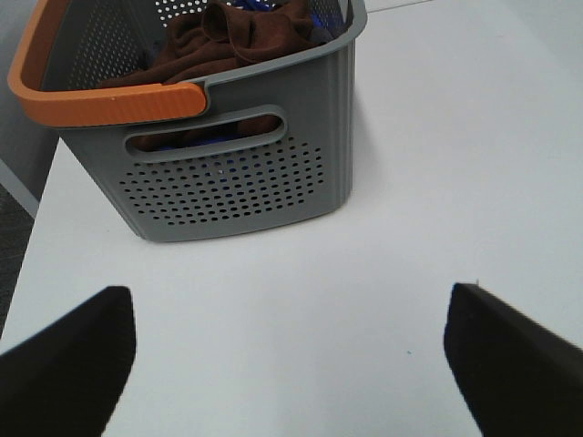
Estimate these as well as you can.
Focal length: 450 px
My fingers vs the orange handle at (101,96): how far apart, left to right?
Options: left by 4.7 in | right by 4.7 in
left by 4.7 in

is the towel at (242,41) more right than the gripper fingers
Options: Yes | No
No

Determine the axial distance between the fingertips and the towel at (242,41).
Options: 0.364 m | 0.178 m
0.364 m

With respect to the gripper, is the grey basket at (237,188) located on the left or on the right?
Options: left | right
left

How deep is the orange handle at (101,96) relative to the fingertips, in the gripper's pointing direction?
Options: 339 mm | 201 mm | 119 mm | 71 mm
201 mm

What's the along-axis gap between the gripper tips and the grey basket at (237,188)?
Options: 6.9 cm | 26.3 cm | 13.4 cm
26.3 cm

